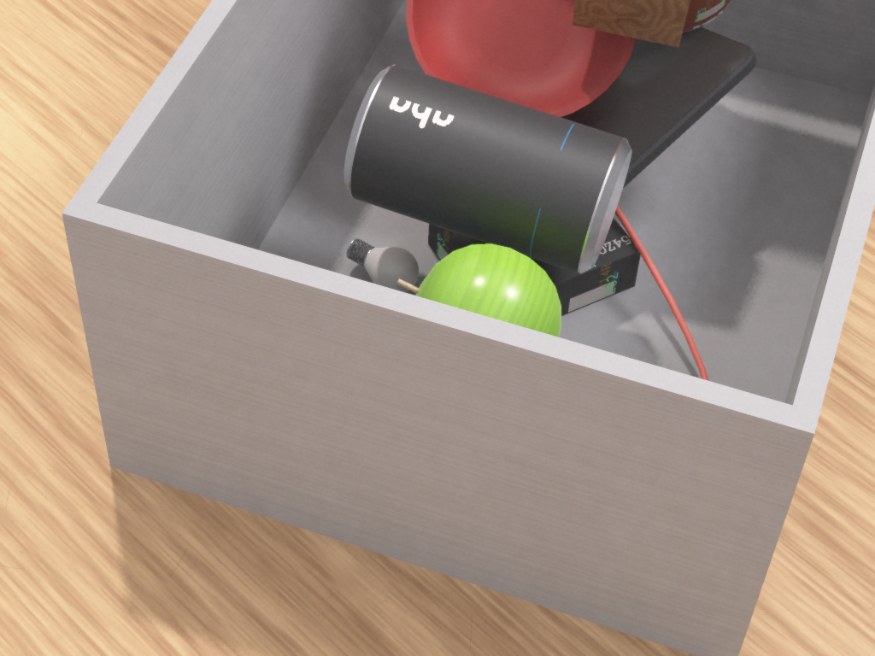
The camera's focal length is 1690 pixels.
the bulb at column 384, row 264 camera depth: 85 cm
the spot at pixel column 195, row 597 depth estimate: 75 cm
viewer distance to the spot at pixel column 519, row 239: 77 cm
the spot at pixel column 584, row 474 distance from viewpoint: 67 cm
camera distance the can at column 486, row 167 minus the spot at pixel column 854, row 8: -18 cm
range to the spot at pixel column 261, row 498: 77 cm
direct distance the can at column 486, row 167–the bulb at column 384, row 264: 11 cm
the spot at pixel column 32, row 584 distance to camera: 75 cm
